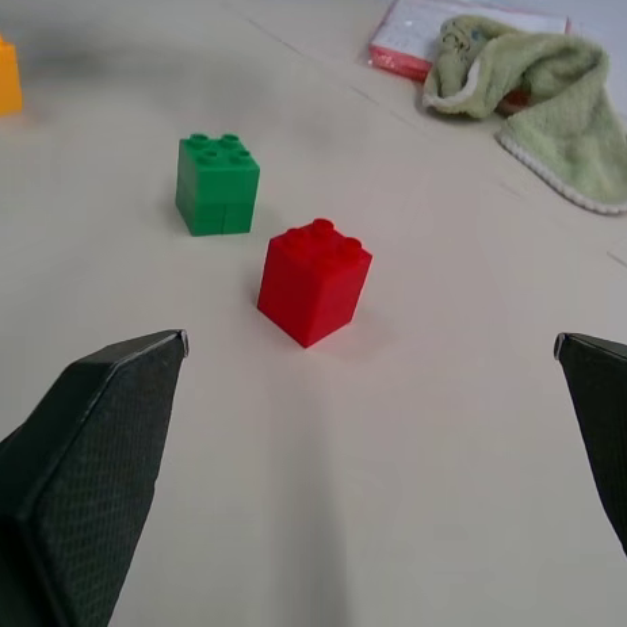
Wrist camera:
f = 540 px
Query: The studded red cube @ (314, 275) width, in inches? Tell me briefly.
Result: In reality, the studded red cube @ (314, 275) is 1.6 in wide.
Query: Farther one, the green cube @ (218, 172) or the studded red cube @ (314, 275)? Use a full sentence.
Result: Checking the green cube @ (218, 172) against the studded red cube @ (314, 275), the farther from the camera turns out to be the green cube.
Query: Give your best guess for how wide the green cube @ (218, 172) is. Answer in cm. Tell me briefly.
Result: The green cube @ (218, 172) is roughly 4.0 cm across.
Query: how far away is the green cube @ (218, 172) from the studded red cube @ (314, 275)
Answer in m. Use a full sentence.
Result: The estimated distance from the green cube @ (218, 172) to the studded red cube @ (314, 275) is 0.081 m.
